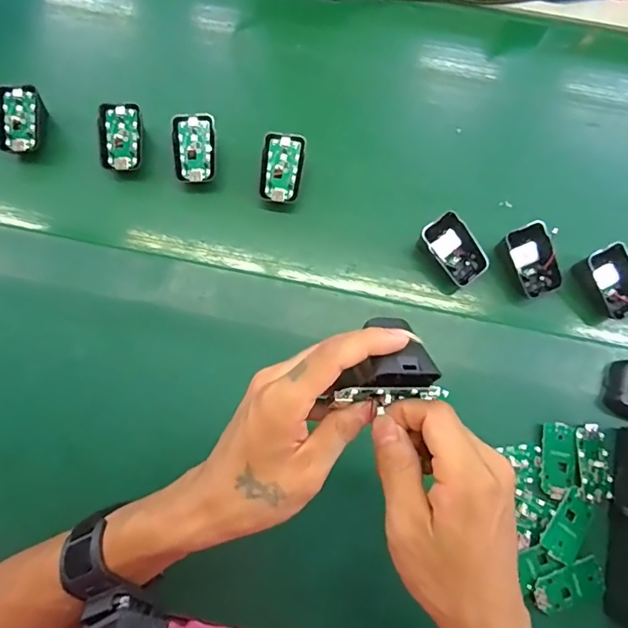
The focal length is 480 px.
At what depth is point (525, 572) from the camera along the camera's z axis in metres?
0.431

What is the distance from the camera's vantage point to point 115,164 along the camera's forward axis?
48.5 cm

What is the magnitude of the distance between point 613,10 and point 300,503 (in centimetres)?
67.5

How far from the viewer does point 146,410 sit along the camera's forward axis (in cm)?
49.8

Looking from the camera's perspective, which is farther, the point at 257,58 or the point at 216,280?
the point at 257,58

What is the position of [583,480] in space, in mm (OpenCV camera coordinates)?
(239, 145, 443)

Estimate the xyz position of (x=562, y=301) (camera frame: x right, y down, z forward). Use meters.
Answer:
(0.252, -0.016, 0.493)

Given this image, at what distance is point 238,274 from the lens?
46.5 cm

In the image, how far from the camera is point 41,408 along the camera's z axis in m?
0.477

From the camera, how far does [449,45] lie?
633 millimetres

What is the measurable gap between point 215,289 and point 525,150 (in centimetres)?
46.9

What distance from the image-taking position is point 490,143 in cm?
66.0

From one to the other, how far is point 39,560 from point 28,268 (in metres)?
0.299

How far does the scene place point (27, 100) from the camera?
0.483 metres

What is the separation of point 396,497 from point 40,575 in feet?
0.761

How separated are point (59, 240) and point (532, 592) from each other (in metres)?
0.550

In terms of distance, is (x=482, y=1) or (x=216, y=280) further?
(x=482, y=1)

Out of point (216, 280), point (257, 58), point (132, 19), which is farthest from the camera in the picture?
point (257, 58)

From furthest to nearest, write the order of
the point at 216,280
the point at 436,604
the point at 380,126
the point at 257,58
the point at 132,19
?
1. the point at 380,126
2. the point at 257,58
3. the point at 132,19
4. the point at 216,280
5. the point at 436,604

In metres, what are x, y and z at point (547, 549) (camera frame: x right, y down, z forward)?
(0.199, 0.198, 0.430)

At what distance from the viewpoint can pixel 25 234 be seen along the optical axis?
1.618 ft

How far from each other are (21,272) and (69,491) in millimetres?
227

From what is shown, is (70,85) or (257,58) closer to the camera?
(70,85)
